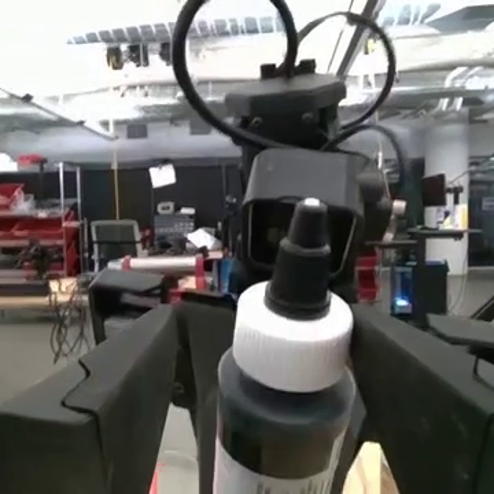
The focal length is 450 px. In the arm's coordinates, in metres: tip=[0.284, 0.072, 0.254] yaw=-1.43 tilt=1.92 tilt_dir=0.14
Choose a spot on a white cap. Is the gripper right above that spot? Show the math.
White cap: pixel (290, 350)
Where the gripper would land: (268, 455)
Error right in the image ≈ 0.004 m
Error up in the image ≈ -0.015 m, ignoring height (the point only appears above the landing spot because of the viewpoint)
Image right, in the arm's axes = (cos(yaw), sin(yaw)) = (cos(-1.43), sin(-1.43)) = (0.140, -0.990)
Image up, in the arm's axes = (-sin(yaw), cos(yaw)) = (0.990, 0.140)
Move = error right × image right + error up × image up = 0.004 × (0.140, -0.990) + (-0.015) × (0.990, 0.140) = (-0.014, -0.006) m
Goal = tip + move = (0.284, 0.072) + (-0.014, -0.006) = (0.270, 0.066) m
Distance to move = √((-0.014)² + (-0.006)²) = 0.015 m
Lined up (within 0.02 m)? 0.015 < 0.02, so yes
